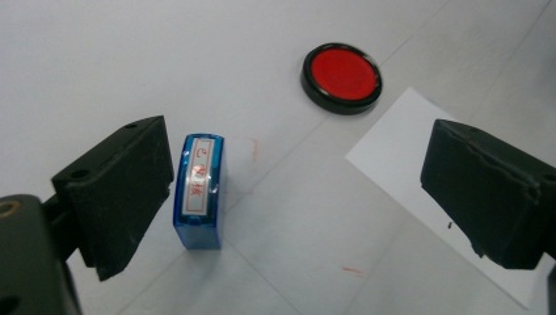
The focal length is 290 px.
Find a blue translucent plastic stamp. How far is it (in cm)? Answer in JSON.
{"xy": [201, 173], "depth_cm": 12.8}
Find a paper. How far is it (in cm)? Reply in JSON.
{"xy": [387, 154], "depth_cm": 22.0}
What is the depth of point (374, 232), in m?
0.189
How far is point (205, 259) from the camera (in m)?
0.166
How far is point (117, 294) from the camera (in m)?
0.151
